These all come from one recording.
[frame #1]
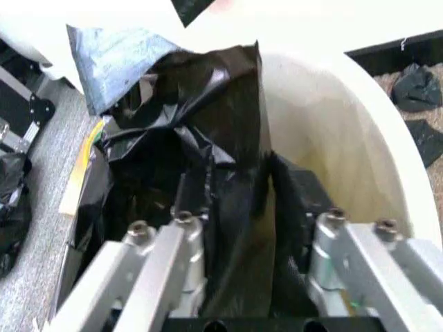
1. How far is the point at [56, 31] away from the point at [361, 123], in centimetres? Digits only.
63.2
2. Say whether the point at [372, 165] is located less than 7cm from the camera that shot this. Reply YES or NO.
NO
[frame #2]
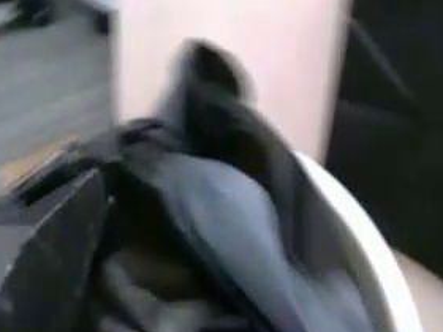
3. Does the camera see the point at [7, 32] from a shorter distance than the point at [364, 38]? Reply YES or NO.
NO
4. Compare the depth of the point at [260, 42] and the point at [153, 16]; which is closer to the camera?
point at [260, 42]
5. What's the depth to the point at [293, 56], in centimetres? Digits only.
59.2
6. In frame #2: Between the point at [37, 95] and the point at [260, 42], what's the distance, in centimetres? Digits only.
60.6
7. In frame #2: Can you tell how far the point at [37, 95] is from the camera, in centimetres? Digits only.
106.7
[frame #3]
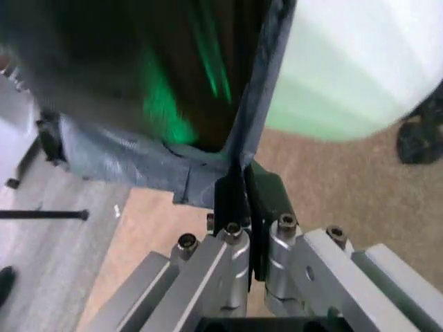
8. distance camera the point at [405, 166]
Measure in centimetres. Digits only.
37.1
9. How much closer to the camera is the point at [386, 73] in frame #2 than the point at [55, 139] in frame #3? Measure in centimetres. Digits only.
30.4
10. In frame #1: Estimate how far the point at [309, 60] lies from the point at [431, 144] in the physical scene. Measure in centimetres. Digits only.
30.9
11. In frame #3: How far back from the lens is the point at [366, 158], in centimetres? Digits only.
40.8
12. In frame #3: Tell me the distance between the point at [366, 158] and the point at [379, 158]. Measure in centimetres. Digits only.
2.0
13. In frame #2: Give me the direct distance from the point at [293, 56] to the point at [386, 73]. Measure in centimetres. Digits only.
16.0
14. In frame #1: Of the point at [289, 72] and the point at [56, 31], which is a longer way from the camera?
point at [56, 31]
